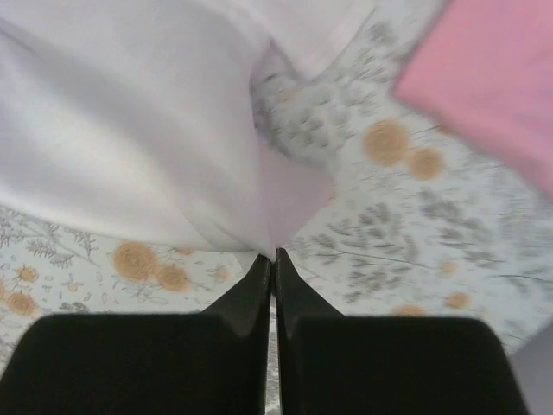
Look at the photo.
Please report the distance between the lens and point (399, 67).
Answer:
That's 0.278 m.
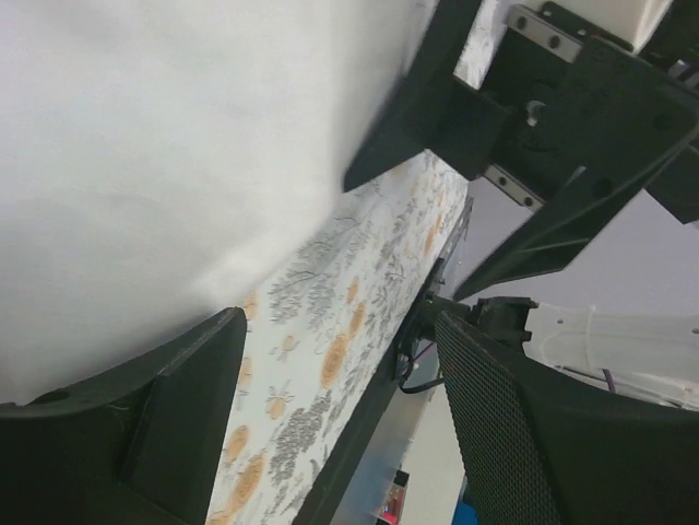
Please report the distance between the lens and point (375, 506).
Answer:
That's 0.717 m.
